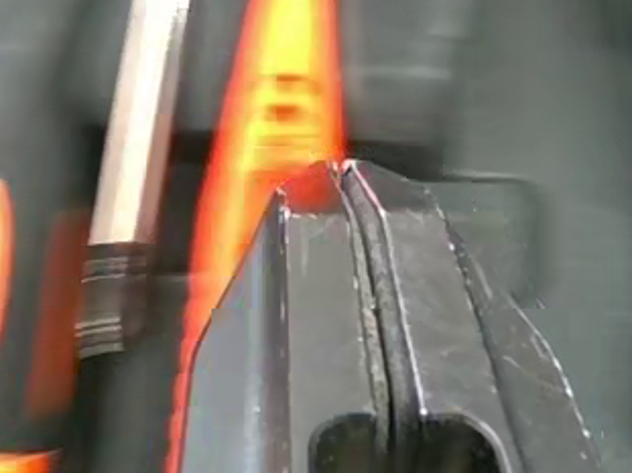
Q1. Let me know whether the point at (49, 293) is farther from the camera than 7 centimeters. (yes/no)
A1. Yes

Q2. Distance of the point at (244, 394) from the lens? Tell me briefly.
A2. 6.3 centimeters, roughly.

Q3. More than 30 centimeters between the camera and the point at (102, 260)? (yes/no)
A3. No

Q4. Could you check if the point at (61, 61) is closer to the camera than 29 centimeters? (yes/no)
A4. Yes

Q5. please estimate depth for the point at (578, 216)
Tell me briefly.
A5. The camera is 12.8 centimeters from the point at (578, 216).

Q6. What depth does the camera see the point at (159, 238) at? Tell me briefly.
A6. I'd say 12.0 centimeters.

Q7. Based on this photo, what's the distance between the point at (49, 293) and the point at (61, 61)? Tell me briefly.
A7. Around 3.5 centimeters.

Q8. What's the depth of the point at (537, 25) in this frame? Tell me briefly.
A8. About 13.4 centimeters from the camera.

